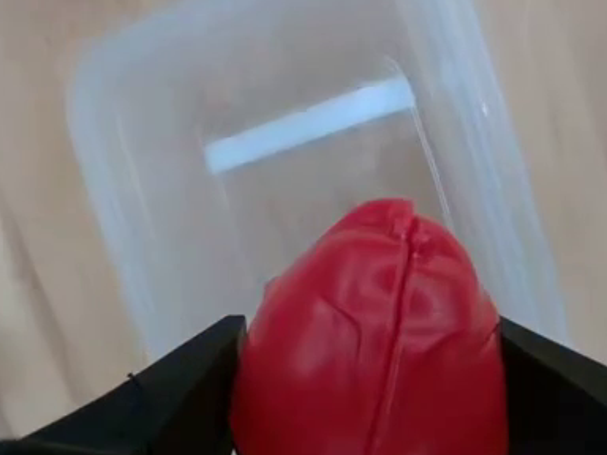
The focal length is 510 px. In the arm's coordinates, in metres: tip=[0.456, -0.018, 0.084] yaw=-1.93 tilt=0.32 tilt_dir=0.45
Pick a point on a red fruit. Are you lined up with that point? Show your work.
Red fruit: at (372, 356)
Going straight down, the gripper lands at: (358, 334)
Error right in the image ≈ 0.007 m
Error up in the image ≈ 0.009 m (measured parallel to the ground, though from here the point appears below the landing spot)
Image right, in the arm's axes = (cos(yaw), sin(yaw)) = (cos(-1.93), sin(-1.93)) = (-0.352, -0.936)
Image up, in the arm's axes = (-sin(yaw), cos(yaw)) = (0.936, -0.352)
Move = error right × image right + error up × image up = 0.007 × (-0.352, -0.936) + 0.009 × (0.936, -0.352) = (0.006, -0.010) m
New position = tip + move = (0.456, -0.018) + (0.006, -0.010) = (0.462, -0.028) m
Length of the move = √(0.006² + (-0.010)²) = 0.012 m
Lined up (within 0.02 m)? 0.012 < 0.02, so yes
